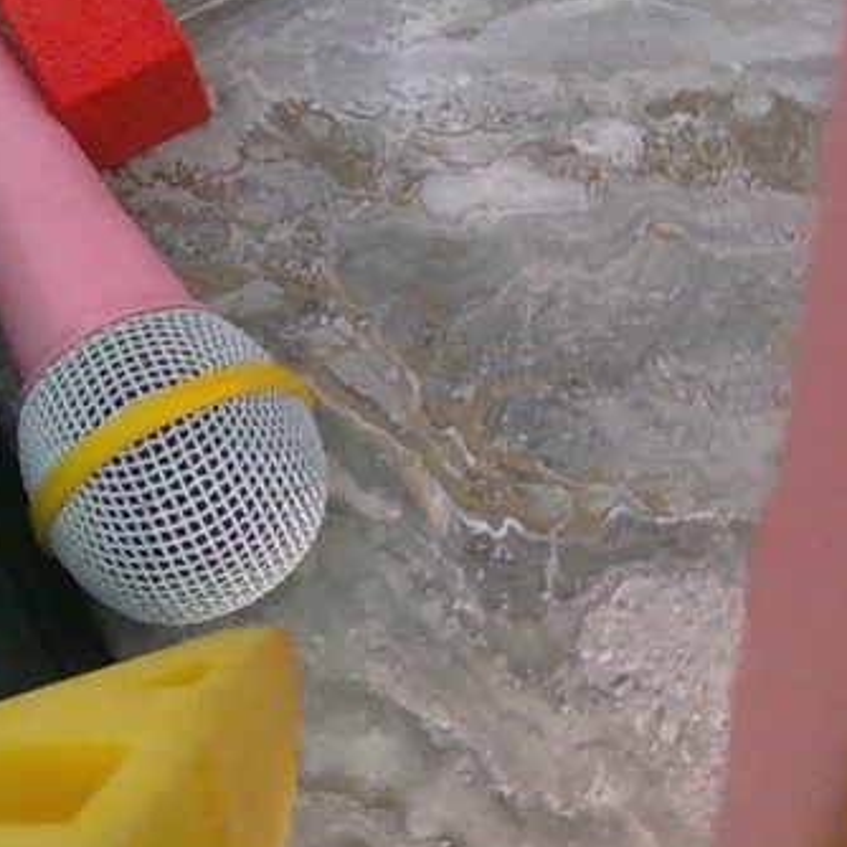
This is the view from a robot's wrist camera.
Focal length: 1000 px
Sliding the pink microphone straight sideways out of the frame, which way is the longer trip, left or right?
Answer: right
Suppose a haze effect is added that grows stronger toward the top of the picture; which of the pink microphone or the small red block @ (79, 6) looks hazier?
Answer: the small red block
